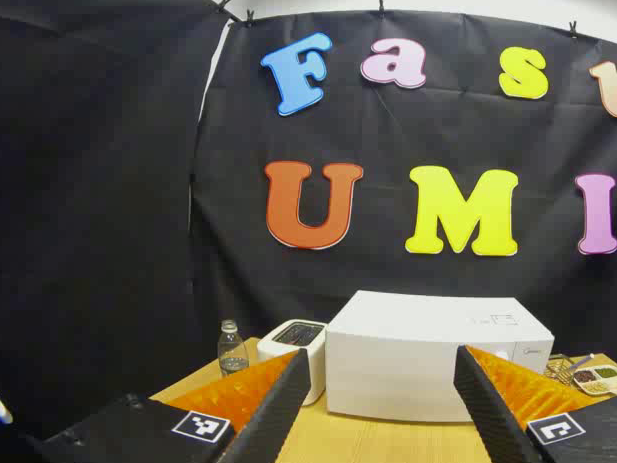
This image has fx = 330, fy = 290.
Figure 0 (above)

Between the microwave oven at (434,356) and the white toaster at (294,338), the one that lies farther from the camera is the white toaster.
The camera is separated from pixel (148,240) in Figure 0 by 86.9 cm.
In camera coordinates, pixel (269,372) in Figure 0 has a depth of 13.5 cm.
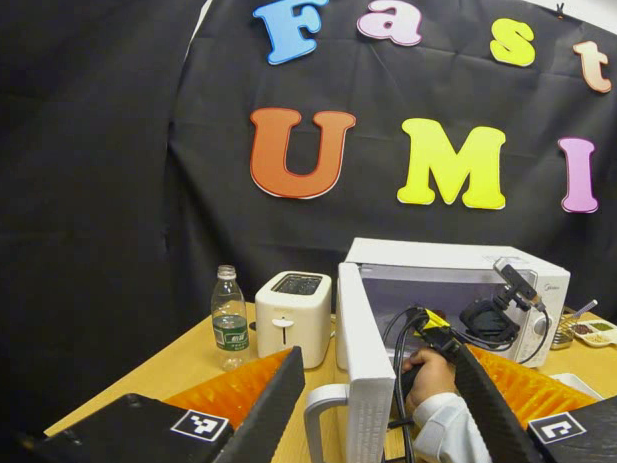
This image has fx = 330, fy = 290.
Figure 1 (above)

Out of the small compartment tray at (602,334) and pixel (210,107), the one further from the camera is pixel (210,107).
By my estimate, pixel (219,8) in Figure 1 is 84.9 cm from the camera.
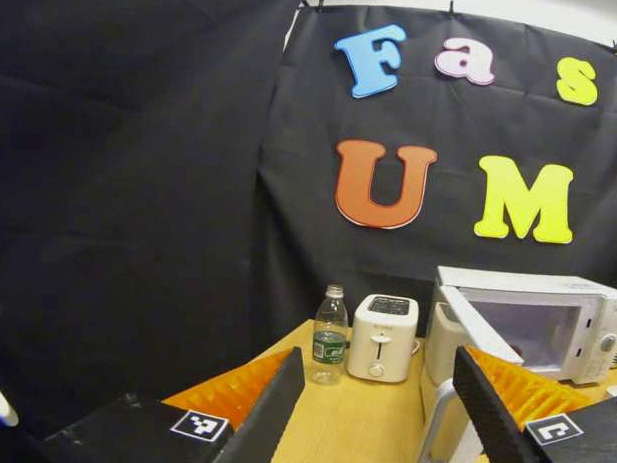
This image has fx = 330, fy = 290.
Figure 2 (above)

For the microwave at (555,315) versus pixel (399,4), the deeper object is pixel (399,4).
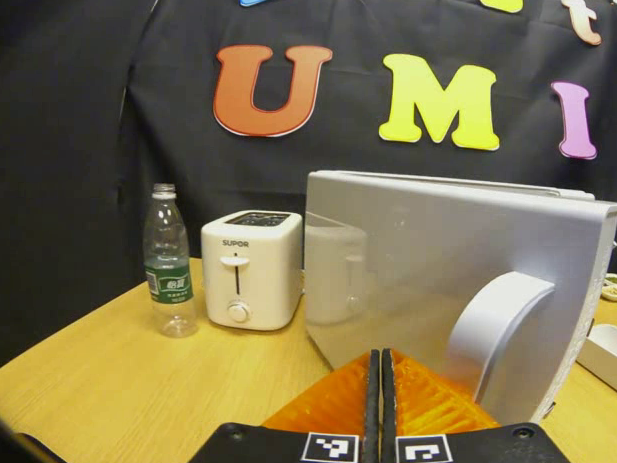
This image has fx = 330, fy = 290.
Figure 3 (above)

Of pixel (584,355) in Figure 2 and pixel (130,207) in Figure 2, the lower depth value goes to pixel (584,355) in Figure 2.
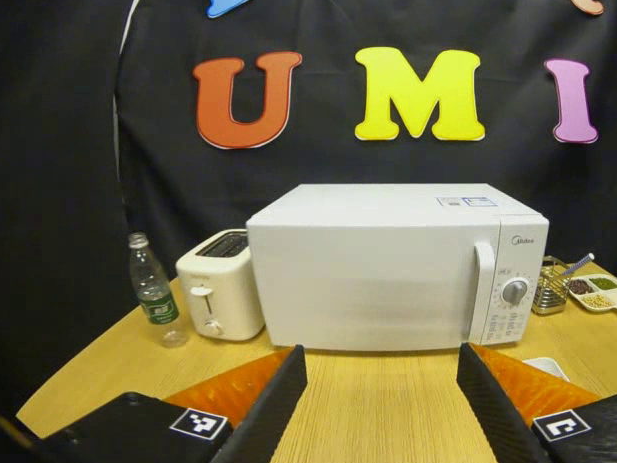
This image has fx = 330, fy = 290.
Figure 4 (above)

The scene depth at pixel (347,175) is 78.3 cm.
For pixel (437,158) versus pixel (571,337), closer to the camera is pixel (571,337).
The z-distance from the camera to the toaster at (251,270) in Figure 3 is 39.4 cm.
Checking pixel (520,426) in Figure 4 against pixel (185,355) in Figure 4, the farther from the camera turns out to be pixel (185,355) in Figure 4.
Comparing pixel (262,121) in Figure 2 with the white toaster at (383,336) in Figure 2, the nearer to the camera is the white toaster at (383,336) in Figure 2.
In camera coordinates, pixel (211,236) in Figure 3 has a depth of 39.5 cm.
